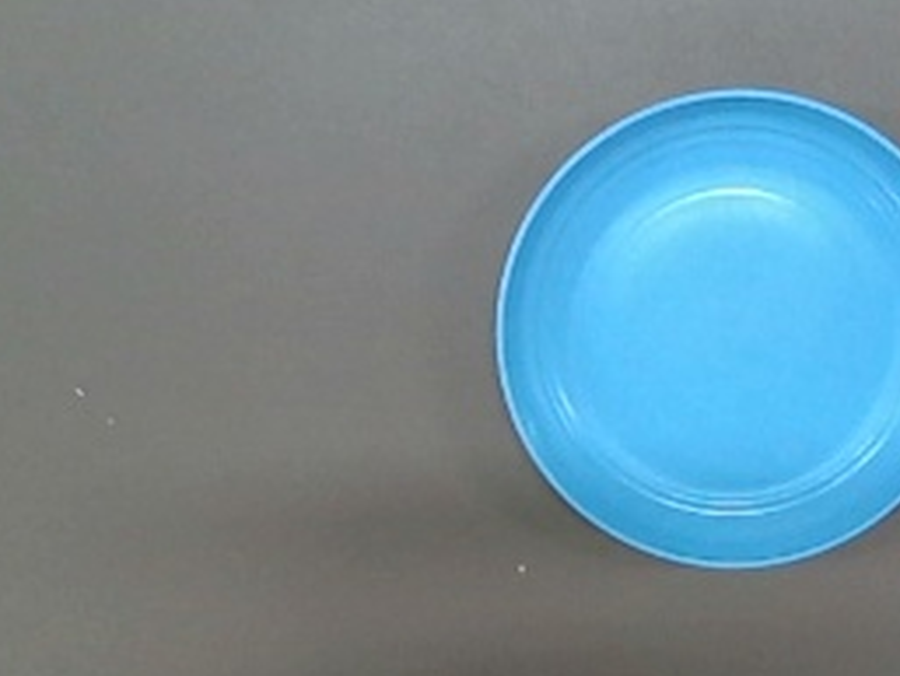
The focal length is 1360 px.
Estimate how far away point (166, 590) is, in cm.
60.2
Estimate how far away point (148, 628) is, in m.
0.605
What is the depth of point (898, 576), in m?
0.603
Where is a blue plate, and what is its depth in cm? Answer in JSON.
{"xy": [737, 292], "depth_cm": 57.5}
